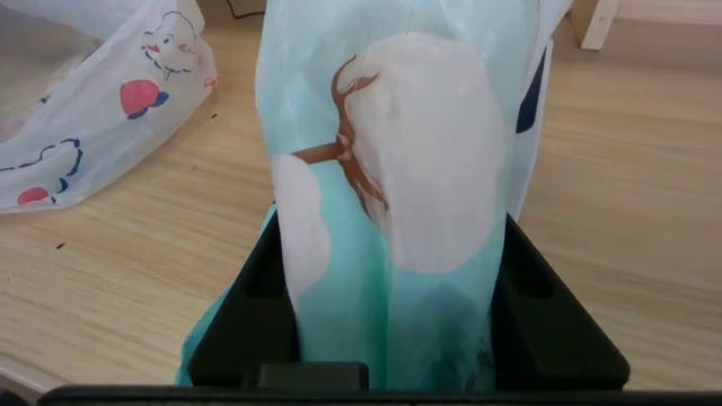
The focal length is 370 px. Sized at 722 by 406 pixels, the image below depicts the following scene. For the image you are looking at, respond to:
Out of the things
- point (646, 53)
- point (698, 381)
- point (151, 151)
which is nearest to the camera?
point (698, 381)

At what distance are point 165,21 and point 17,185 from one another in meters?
0.152

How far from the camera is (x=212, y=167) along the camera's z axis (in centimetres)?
24.8

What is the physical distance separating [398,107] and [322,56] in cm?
2.1

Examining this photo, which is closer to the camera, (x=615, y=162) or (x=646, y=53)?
(x=615, y=162)

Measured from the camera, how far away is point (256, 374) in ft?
0.214

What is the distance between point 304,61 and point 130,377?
158 mm

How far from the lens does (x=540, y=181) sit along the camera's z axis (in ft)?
0.753

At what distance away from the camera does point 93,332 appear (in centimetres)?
17.1

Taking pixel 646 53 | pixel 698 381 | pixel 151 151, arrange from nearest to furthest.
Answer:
pixel 698 381 → pixel 151 151 → pixel 646 53

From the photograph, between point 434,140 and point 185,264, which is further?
point 185,264

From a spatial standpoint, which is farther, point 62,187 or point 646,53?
point 646,53

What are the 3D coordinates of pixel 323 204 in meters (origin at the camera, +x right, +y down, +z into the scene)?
(-0.007, 0.000, 0.076)

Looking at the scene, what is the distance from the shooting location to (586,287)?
6.98 inches

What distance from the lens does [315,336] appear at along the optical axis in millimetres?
78

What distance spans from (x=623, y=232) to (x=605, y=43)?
26.5 cm

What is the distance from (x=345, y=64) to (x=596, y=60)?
36.5 centimetres

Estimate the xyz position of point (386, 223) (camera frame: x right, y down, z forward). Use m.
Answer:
(0.006, 0.003, 0.072)

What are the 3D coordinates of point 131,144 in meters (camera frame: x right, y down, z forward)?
(-0.145, -0.040, 0.235)

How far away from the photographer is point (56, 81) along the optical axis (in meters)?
0.336

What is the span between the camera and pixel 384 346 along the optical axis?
0.078 metres

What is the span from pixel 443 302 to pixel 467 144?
0.104 ft

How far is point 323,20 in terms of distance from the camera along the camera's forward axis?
76mm
